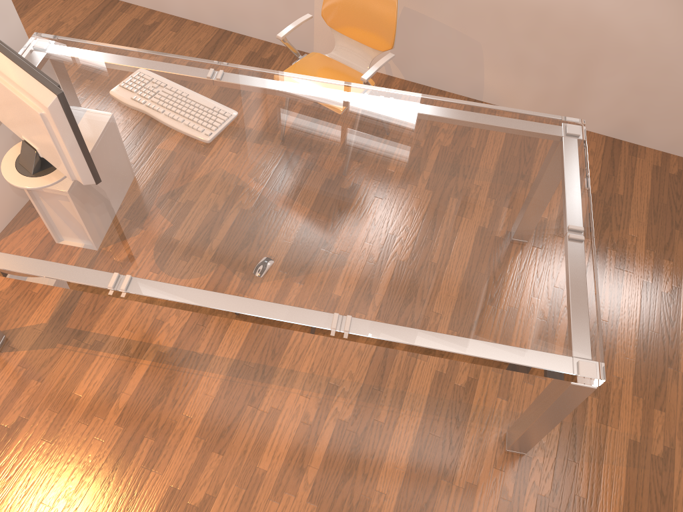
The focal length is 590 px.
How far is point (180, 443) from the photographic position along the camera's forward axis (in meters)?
2.26

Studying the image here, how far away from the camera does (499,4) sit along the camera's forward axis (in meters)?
2.95

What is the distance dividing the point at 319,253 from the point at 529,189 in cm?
79

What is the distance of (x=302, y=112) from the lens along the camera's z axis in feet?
7.33

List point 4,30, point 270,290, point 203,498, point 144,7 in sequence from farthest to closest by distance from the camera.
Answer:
point 144,7
point 4,30
point 203,498
point 270,290

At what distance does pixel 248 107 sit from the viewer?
88.0 inches

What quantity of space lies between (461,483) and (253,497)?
2.54 ft

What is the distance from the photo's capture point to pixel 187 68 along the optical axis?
234 cm

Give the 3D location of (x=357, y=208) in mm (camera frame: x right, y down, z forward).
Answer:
(55, -160, 1987)

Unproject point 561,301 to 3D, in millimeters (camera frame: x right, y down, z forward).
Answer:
(679, 141, 1821)

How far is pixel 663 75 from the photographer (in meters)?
2.95

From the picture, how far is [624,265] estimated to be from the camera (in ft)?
9.29

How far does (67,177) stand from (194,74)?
0.69 metres

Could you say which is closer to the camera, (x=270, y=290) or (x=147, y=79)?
(x=270, y=290)

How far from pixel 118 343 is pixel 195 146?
0.94m

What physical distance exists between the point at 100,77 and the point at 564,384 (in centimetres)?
200

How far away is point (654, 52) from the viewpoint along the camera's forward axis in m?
2.87

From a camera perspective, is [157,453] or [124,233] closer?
[124,233]

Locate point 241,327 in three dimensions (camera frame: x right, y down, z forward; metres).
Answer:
(-0.43, 0.31, 2.55)

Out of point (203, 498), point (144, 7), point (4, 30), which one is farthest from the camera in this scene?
point (144, 7)

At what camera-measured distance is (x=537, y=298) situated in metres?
1.82

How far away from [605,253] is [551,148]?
3.03ft

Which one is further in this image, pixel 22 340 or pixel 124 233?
pixel 22 340
